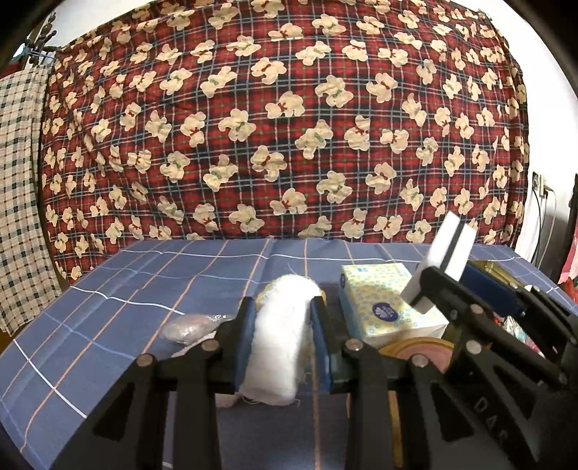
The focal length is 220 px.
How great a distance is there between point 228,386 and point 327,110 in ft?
1.49

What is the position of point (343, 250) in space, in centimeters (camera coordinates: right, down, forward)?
(12.6, 0.5, 44.5)

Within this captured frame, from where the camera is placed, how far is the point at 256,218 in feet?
1.56

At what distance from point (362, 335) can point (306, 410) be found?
80 mm

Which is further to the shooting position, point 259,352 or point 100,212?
point 100,212

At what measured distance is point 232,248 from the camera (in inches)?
17.89

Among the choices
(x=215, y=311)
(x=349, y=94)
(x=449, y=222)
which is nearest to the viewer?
(x=449, y=222)

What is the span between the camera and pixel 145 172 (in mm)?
423

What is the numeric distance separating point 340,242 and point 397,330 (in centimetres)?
32.6

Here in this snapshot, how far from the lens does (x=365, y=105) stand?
0.36 metres

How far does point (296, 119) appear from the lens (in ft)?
1.24

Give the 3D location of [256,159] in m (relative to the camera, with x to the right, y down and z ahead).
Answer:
(-0.052, -0.176, 0.415)

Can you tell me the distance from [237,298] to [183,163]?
322 millimetres

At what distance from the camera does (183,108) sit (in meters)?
0.37

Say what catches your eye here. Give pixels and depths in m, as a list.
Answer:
- rolled white cloth (280, 336): 0.103 m
- tissue box (383, 304): 0.193 m

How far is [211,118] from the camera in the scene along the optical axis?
0.38 metres

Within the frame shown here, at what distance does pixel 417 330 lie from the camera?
0.16 meters

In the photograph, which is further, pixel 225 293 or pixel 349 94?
pixel 349 94
